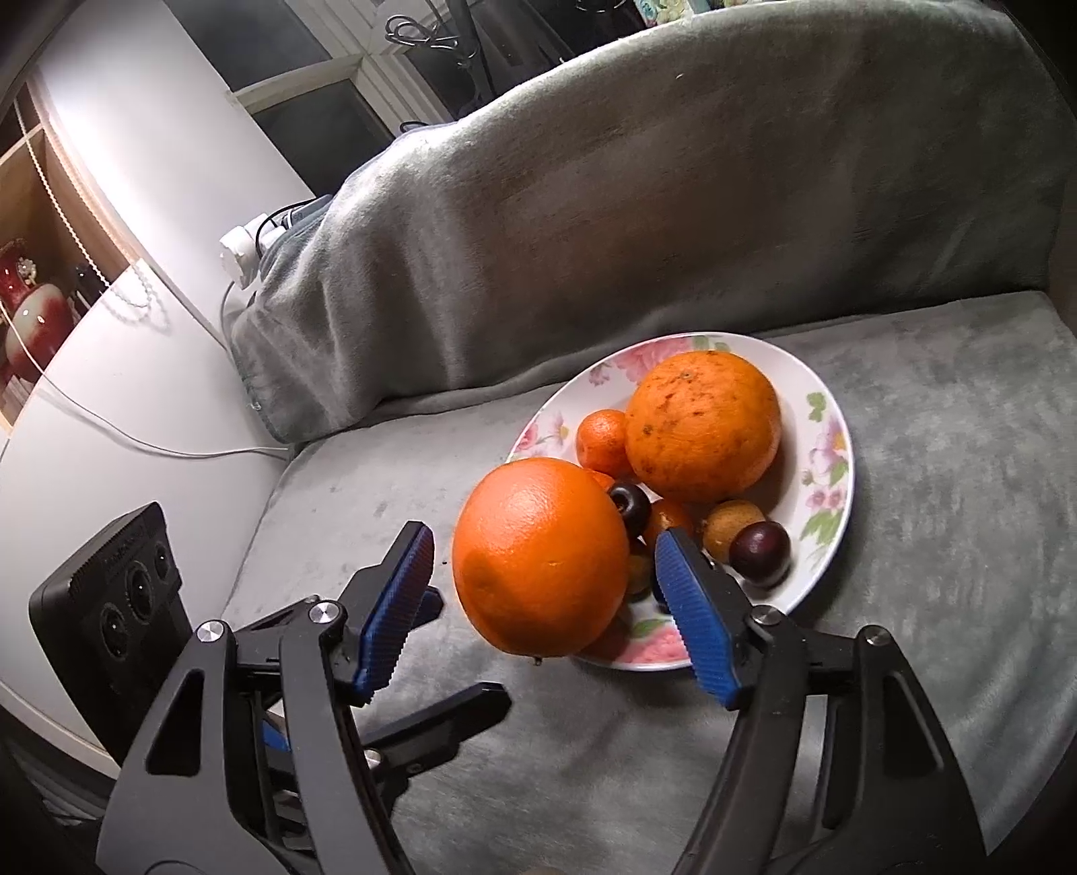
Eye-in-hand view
Before I pick it up, is the big orange at (540,542) wider than 40mm? (yes/no)
Yes.
Need the closer of the big orange at (540,542) and the flowered plate to the camera.
The big orange.
Can you measure the big orange at (540,542) to the flowered plate at (806,490)? I need it in millimetres.
Roughly 113mm.
